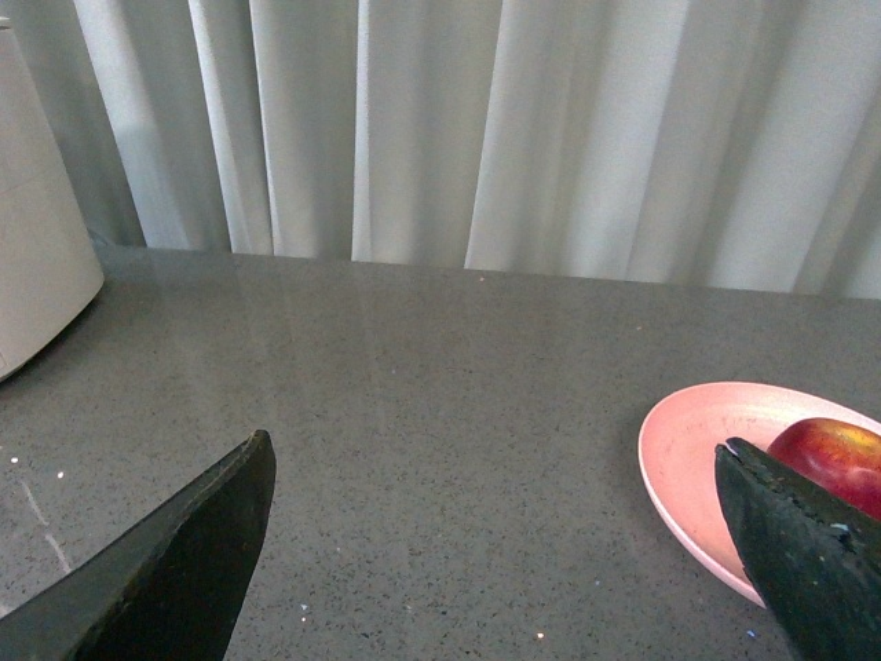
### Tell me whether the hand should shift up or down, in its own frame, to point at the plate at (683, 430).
Move the gripper down.

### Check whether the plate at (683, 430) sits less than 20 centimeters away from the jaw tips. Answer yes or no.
No.

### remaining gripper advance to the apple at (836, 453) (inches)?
I'd say 7.2 inches.

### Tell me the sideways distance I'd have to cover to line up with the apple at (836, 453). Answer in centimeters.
About 24.1 centimeters to the right.

